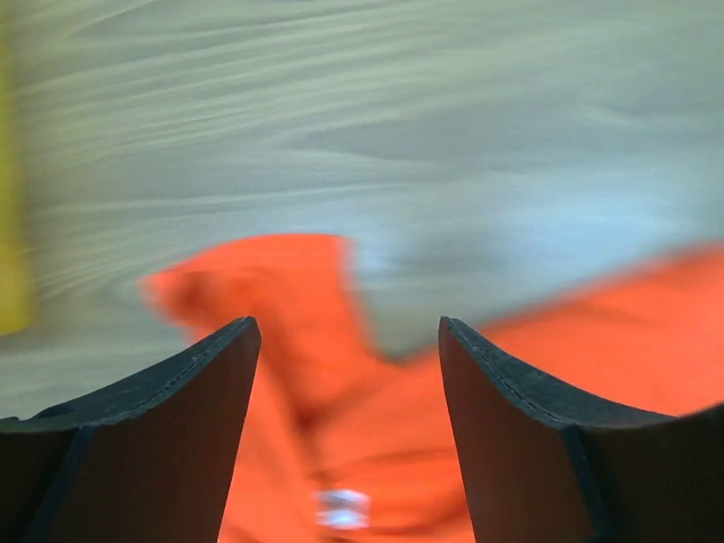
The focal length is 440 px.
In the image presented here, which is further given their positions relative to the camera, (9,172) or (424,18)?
(9,172)

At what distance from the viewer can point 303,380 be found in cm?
26.7

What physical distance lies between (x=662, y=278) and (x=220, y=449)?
0.25 metres

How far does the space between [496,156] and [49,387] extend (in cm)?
31.7

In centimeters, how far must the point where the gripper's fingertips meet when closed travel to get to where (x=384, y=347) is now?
11.7

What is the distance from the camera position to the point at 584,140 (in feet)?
0.82

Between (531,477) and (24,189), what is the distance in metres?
0.34

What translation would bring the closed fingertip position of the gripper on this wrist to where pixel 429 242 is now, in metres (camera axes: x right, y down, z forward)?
(0.043, -0.037, 0.110)

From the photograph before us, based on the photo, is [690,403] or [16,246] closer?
[690,403]

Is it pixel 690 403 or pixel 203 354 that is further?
pixel 690 403

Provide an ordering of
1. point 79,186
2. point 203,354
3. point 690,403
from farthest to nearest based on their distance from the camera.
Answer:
point 79,186 > point 690,403 > point 203,354

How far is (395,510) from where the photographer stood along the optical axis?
0.852ft

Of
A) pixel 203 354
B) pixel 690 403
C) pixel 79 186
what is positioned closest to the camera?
pixel 203 354

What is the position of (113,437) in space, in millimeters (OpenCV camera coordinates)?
(-38, 24, 66)

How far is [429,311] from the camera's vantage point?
0.26 m

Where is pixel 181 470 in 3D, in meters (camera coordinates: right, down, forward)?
(-0.037, 0.039, 0.090)

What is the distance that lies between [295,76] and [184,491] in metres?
0.24

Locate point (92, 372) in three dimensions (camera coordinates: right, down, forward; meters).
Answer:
(-0.176, 0.061, 0.283)

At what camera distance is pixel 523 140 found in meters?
0.25

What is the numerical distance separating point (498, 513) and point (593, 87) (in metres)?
0.25

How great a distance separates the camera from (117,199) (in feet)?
0.92

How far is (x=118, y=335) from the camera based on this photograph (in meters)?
0.28

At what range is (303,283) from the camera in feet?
0.88

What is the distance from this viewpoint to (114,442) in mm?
66

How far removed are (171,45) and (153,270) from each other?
0.14 m

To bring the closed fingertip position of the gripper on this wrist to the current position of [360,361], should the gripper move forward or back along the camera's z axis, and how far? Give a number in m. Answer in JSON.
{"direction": "forward", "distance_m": 0.114}

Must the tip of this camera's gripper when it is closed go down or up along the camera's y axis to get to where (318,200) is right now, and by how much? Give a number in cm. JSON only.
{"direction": "up", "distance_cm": 6.2}
